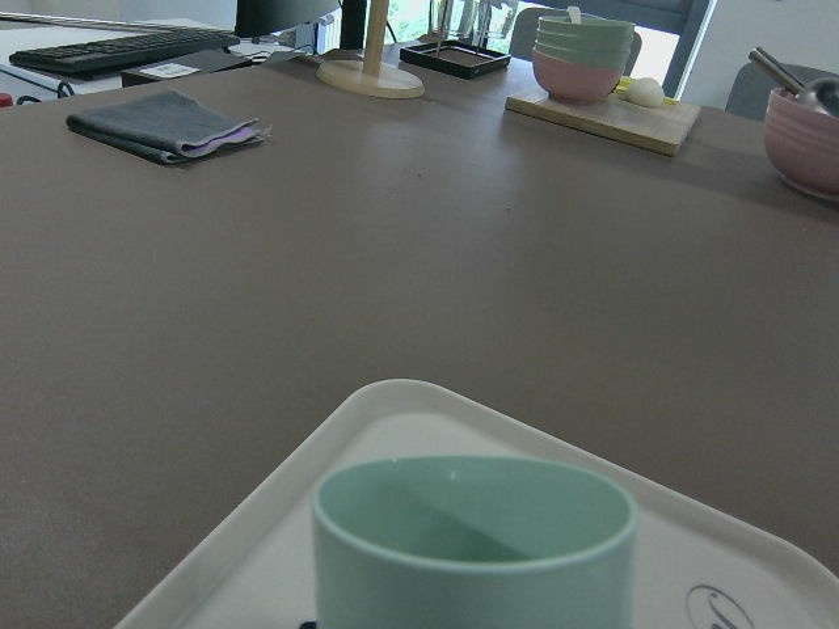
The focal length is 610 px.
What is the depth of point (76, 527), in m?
0.217
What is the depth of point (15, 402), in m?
0.261
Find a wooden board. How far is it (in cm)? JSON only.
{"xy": [660, 130], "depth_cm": 83.0}
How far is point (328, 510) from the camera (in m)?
0.175
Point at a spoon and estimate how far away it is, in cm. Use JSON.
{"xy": [819, 95], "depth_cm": 74.2}
